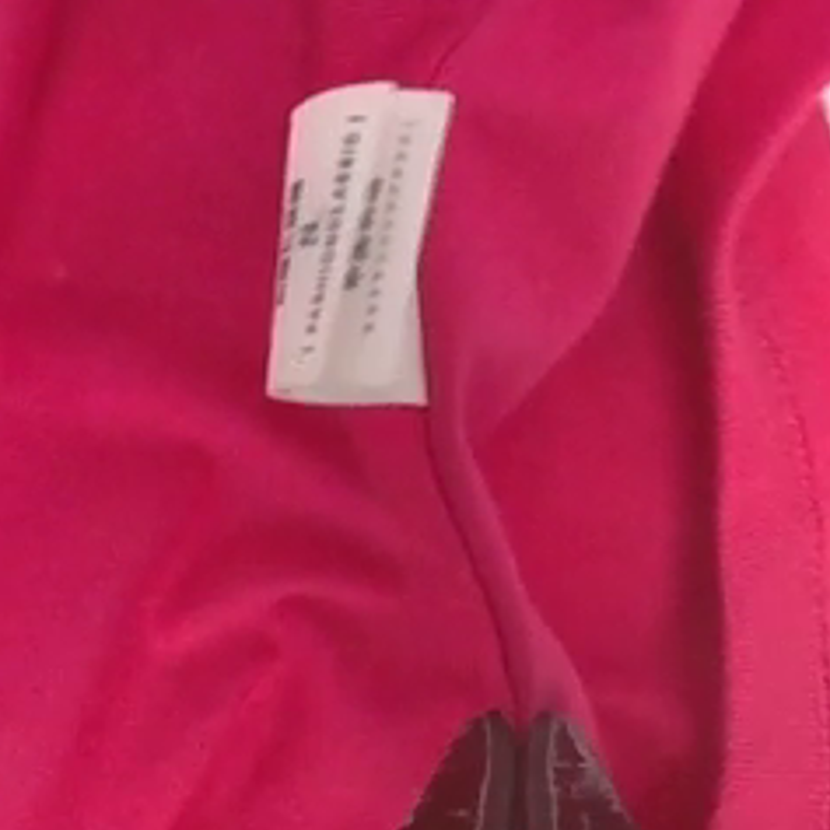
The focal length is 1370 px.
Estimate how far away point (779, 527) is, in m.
0.17
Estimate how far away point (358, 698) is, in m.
0.18
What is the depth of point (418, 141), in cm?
15.3
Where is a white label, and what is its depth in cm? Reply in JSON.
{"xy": [358, 243], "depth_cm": 15.7}
